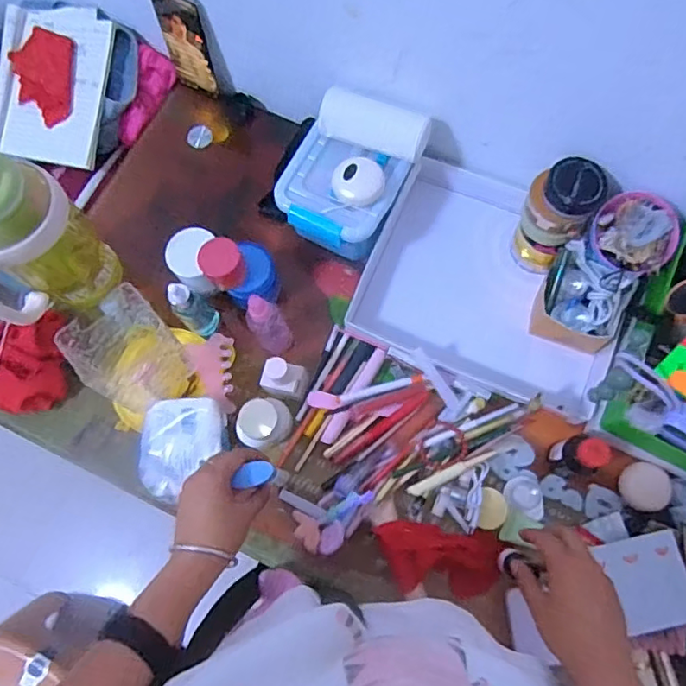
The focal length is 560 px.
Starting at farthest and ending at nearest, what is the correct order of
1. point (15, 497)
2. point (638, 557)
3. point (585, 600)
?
1. point (15, 497)
2. point (638, 557)
3. point (585, 600)

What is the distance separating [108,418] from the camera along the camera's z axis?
2.253 feet

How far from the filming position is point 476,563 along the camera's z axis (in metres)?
0.602

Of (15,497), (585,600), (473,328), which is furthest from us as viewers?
(15,497)

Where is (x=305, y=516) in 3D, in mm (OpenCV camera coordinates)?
(-41, 191, 626)

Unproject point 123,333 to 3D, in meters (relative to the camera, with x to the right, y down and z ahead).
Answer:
(-0.254, -0.011, 0.663)

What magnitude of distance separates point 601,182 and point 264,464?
0.454 meters

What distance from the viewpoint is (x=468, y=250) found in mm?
718

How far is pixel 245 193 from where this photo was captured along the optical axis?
0.790 meters

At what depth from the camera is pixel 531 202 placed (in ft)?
2.033

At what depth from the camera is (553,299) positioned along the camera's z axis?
2.054 feet

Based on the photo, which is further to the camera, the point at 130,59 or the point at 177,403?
the point at 130,59

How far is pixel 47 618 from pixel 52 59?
1050 millimetres

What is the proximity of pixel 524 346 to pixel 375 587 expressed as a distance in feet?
1.086

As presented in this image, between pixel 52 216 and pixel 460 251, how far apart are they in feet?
1.524

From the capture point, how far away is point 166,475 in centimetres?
64.3

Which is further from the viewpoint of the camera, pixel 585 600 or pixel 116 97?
pixel 116 97

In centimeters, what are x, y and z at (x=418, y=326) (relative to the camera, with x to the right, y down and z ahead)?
(9.5, -2.1, 69.9)

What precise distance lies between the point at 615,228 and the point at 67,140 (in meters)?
0.698

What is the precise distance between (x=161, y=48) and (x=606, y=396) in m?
0.722

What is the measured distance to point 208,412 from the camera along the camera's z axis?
640 millimetres

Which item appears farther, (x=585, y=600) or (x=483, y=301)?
(x=483, y=301)

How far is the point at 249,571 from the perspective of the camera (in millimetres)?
662
